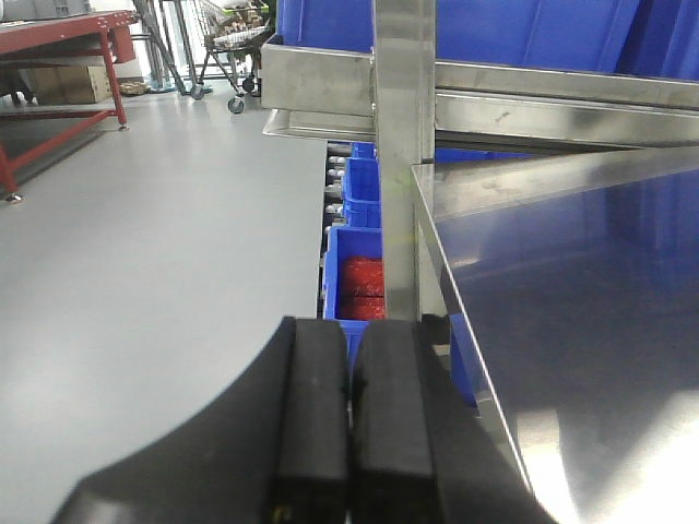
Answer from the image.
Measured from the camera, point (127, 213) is 236.7 cm away.
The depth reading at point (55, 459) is 116.7 cm.
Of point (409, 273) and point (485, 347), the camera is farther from point (409, 273).
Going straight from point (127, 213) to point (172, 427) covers 135.3 cm.
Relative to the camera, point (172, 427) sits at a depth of 125.1 cm.
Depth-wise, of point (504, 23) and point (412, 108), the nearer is point (412, 108).
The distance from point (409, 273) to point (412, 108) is 21.0 cm.
